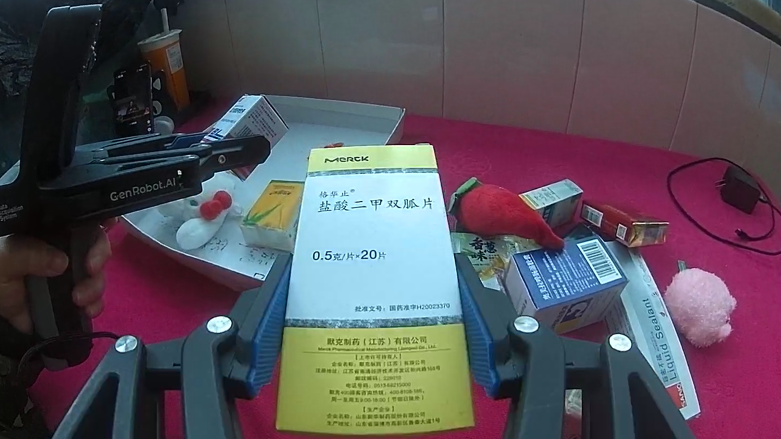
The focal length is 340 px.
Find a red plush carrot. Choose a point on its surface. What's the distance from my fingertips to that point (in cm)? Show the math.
Where the fingertips would meet: at (374, 265), depth ≈ 12.9 cm
Red plush carrot: at (501, 211), depth ≈ 23.1 cm
Ahead = object depth - fingertip depth = 23.1 - 12.9 = 10.2 cm
Right of the fingertips ≈ 9.3 cm
Down from the fingertips ≈ -0.8 cm
Straight-line distance = sqrt(ahead^2 + right^2 + down^2) = sqrt(10.2^2 + 9.3^2 + (-0.8)^2) = 13.8 cm
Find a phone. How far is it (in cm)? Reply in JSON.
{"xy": [132, 103], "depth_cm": 42.2}
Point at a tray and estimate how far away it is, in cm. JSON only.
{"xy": [355, 120], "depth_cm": 47.8}
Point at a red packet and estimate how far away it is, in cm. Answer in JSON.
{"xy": [626, 226], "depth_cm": 21.5}
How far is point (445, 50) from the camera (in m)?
0.455
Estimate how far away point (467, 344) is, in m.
0.086
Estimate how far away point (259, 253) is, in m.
0.293
